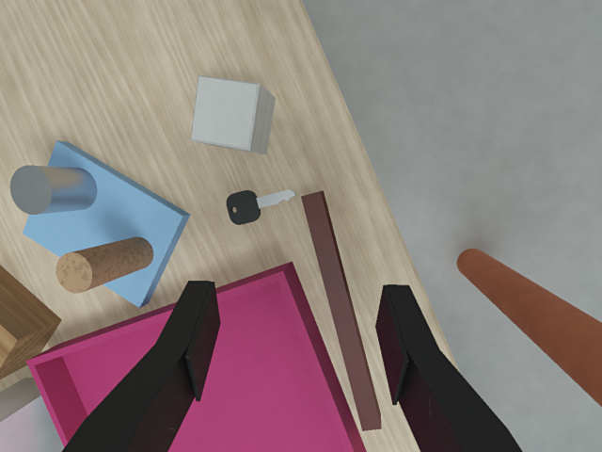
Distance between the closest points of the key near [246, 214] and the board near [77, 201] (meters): 0.03 metres
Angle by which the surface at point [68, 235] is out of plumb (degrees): 90°
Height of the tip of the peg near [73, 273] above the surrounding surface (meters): 0.06 metres
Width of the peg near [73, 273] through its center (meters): 0.02 metres
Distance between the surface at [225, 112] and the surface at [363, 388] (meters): 0.19 metres
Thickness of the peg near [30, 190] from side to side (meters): 0.03 metres
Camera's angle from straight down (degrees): 13°
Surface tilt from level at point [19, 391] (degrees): 90°
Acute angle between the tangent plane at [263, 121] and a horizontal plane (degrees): 90°
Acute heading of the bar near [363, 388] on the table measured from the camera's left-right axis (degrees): 75°
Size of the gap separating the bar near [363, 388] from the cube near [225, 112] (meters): 0.04 metres
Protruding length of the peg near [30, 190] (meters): 0.04 metres
